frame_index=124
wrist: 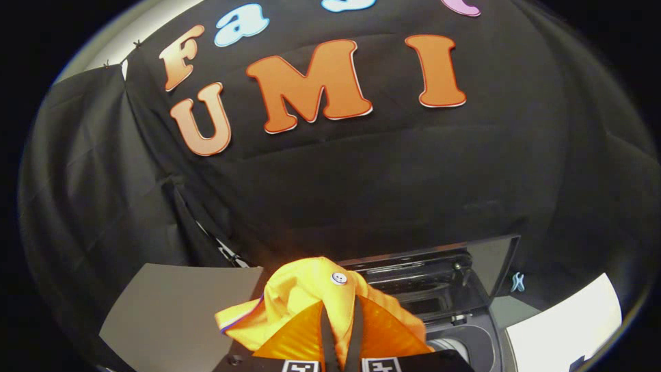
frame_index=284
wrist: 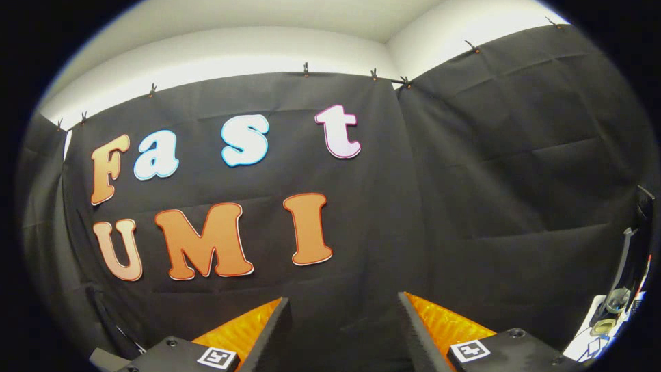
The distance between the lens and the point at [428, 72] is 105.0 cm.
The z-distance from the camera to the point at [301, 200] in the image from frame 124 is 90.6 cm.
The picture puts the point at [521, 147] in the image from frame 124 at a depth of 65.7 cm.
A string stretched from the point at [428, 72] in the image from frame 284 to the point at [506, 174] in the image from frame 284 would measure 80.2 cm.
